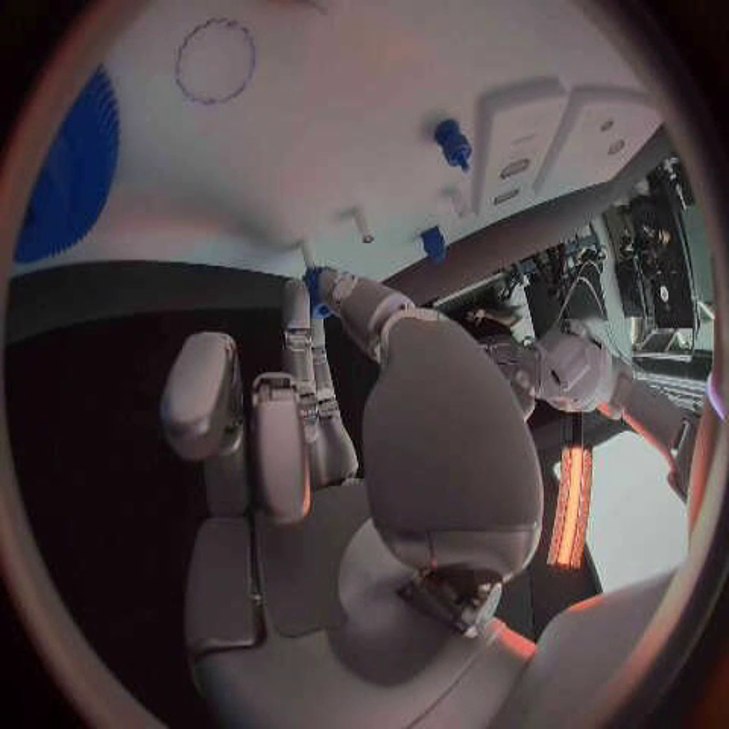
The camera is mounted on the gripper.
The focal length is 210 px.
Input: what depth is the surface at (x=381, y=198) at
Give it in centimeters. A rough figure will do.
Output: 12 cm
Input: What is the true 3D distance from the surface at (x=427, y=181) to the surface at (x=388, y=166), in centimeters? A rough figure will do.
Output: 4 cm
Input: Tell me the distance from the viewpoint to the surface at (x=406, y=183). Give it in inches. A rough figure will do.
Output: 4 in
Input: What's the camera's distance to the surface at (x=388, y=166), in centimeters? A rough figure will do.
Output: 10 cm
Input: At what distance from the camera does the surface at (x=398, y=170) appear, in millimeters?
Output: 101 mm
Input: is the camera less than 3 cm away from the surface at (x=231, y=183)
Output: no
